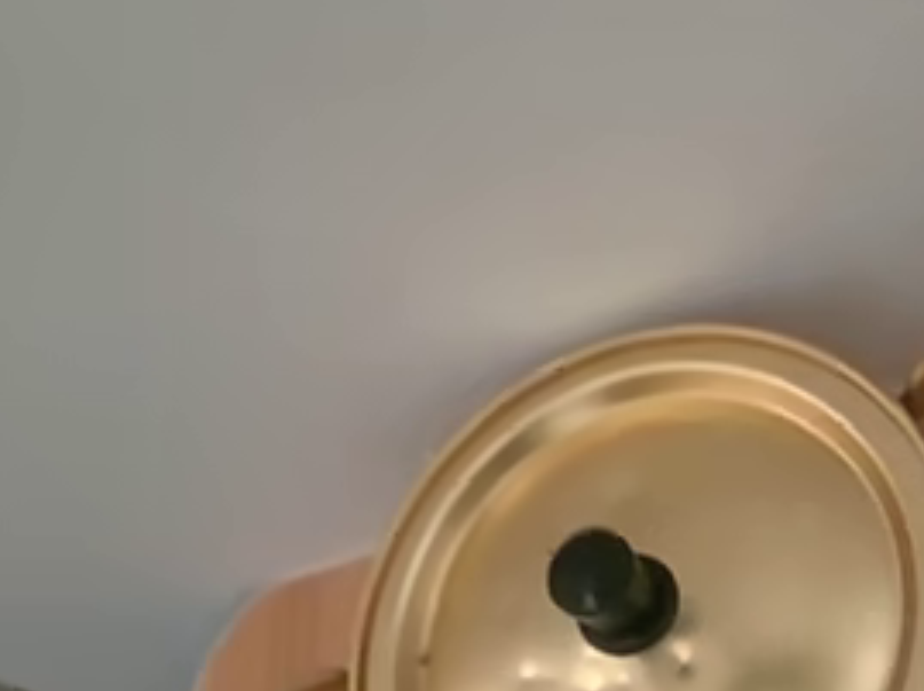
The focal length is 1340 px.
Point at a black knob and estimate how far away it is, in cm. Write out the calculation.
Location: (620, 593)
Edge pixels: (566, 543), (661, 637)
Size in pixels = √((661 - 566)² + (637 - 543)²) = 134 px
Physical size ≈ 3.4 cm
Depth = focal length × physical size / size in pixels = 1340 × 3.4 / 134 = 34.0 cm
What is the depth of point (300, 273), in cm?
35.3
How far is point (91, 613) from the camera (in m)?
0.51
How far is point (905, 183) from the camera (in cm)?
34.3
